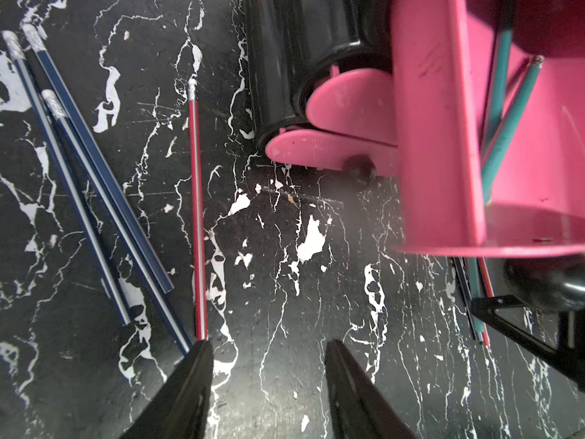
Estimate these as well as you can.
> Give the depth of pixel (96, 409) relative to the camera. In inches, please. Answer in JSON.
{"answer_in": 5.1}
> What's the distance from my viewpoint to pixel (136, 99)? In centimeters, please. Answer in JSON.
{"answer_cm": 17.4}
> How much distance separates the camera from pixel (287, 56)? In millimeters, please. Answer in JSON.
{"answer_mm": 152}
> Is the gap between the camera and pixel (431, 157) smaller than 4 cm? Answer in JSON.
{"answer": false}
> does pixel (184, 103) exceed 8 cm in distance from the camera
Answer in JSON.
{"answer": true}
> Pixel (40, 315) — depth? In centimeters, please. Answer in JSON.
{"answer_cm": 12.4}
